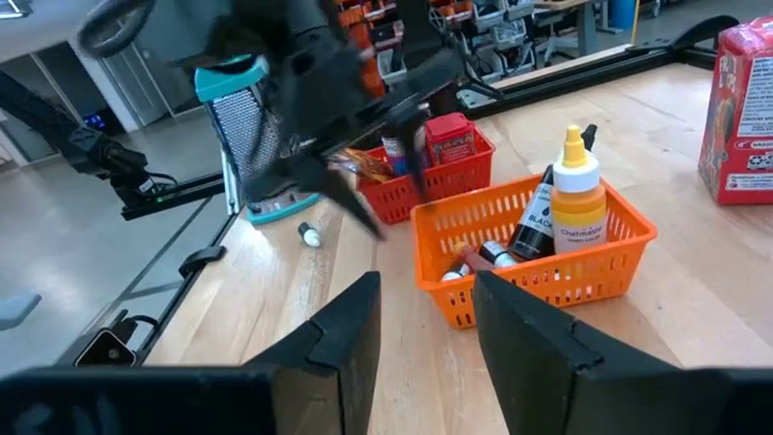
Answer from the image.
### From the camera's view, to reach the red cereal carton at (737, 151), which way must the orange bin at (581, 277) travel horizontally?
right

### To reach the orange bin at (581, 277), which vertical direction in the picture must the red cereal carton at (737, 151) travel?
down

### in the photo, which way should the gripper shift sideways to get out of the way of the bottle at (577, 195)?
left

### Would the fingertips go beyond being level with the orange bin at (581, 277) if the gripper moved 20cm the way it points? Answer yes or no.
Yes

